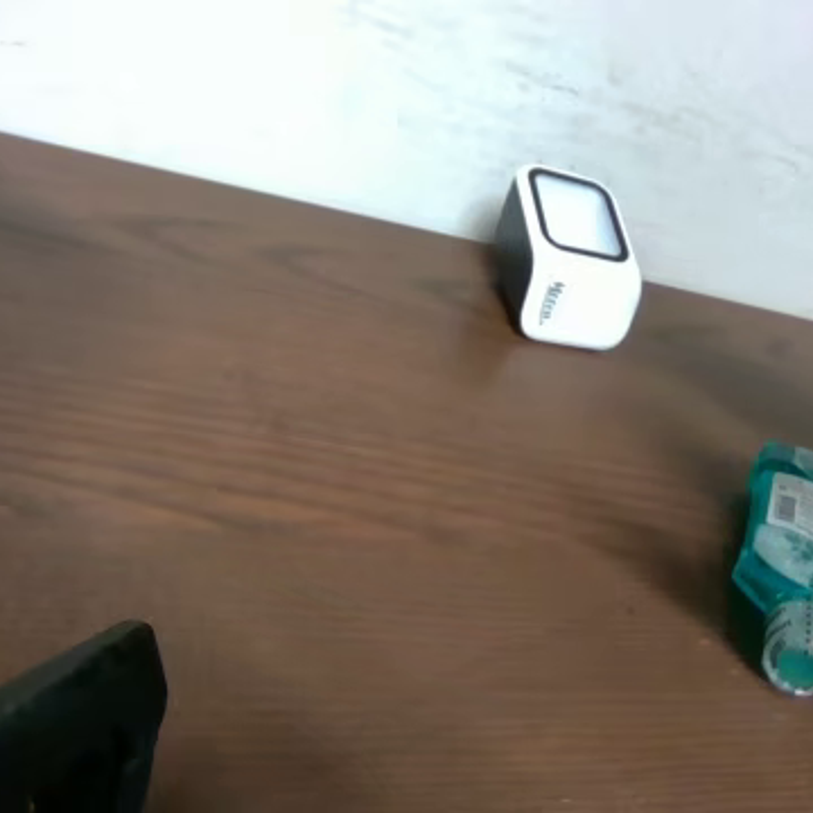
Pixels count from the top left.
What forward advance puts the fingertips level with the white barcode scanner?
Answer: Close to 409 mm.
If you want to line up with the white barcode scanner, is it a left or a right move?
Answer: Confirmed: right.
